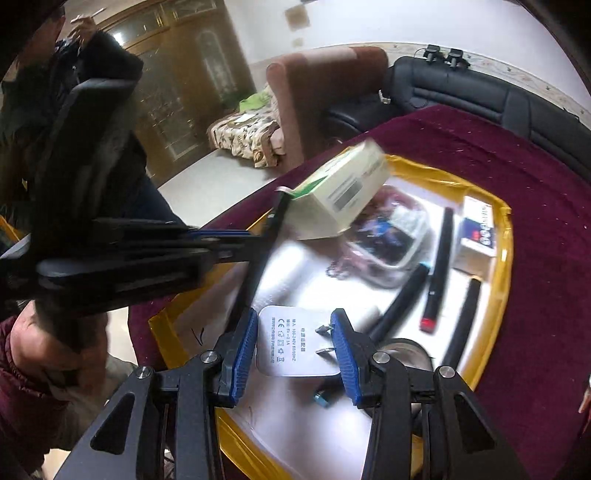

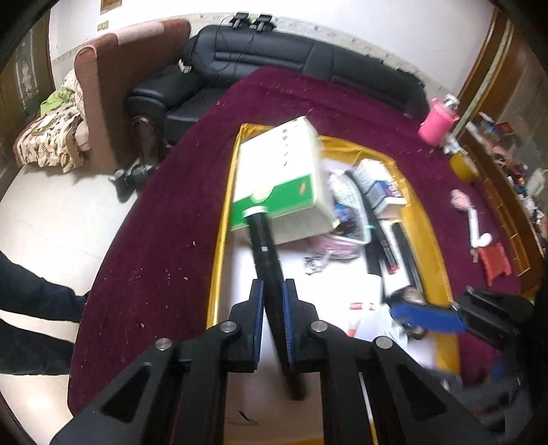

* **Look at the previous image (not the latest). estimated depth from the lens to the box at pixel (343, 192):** 17 centimeters
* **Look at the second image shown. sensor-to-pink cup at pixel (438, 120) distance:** 41 centimeters
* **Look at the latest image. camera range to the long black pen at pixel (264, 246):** 12 centimeters
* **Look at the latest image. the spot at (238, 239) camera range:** 18 centimeters
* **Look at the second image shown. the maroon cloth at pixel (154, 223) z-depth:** 17 centimeters
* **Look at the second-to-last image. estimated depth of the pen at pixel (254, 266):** 17 centimeters
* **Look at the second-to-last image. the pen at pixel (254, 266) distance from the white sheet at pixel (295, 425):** 13 centimeters
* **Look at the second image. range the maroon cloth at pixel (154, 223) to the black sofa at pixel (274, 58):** 140 centimeters
